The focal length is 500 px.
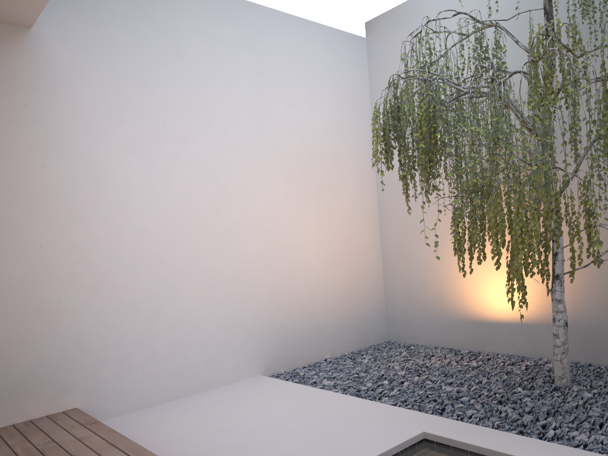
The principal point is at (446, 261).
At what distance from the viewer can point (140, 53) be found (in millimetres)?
3624

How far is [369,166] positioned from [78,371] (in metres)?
3.05

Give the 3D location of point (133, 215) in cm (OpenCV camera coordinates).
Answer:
(-224, -33, 358)

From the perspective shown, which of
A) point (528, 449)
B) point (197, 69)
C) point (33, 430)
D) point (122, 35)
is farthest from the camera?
point (197, 69)

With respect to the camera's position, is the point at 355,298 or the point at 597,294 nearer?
the point at 597,294

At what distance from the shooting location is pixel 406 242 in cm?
511

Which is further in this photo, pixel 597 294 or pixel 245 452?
pixel 597 294

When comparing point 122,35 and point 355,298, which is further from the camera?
point 355,298

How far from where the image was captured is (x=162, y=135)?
3.73 m

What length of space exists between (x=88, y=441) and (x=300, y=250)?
2.29 m

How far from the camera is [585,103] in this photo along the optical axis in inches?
148

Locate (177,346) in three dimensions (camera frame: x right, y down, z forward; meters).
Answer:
(-2.01, 0.64, 3.79)

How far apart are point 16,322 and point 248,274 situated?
60.2 inches

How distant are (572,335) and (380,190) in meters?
2.54

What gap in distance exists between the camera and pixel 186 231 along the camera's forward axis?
385cm

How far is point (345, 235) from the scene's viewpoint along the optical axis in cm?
501

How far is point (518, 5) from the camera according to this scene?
4044 mm

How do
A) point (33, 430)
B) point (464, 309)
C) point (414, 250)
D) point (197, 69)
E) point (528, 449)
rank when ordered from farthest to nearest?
1. point (414, 250)
2. point (464, 309)
3. point (197, 69)
4. point (33, 430)
5. point (528, 449)

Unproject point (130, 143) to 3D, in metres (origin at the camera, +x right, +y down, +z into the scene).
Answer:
(-2.26, -0.84, 3.57)

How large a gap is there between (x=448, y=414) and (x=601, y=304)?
1.51 m

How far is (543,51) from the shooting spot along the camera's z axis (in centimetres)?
262

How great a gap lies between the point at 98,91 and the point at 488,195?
2832mm

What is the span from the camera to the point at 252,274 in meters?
4.25
